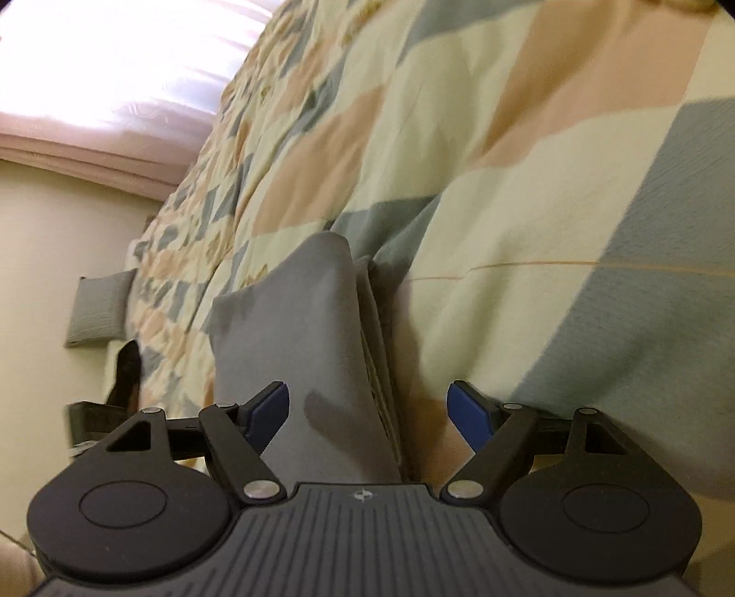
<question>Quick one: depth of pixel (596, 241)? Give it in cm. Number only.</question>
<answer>9.2</answer>
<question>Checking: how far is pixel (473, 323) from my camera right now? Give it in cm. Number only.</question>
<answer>13.2</answer>
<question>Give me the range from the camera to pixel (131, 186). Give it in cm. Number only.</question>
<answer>183.7</answer>
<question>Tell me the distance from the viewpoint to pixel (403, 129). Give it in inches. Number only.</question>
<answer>8.5</answer>
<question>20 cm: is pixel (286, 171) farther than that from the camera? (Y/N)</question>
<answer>Y</answer>
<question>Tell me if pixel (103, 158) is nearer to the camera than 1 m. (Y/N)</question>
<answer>N</answer>
